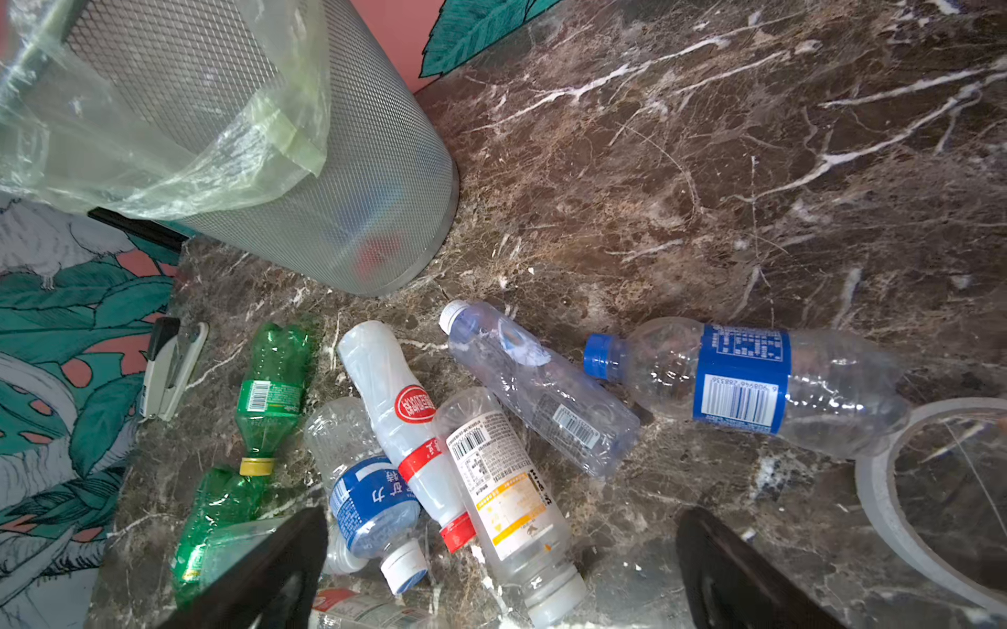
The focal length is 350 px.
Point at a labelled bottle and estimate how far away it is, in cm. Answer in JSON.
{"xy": [557, 400], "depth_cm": 23.8}
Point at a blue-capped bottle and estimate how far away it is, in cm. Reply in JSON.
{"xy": [805, 385], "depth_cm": 18.2}
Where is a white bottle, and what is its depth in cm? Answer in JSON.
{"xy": [396, 400], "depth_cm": 30.2}
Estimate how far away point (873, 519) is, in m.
0.189
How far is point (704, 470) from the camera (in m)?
0.237
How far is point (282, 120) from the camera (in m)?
0.224
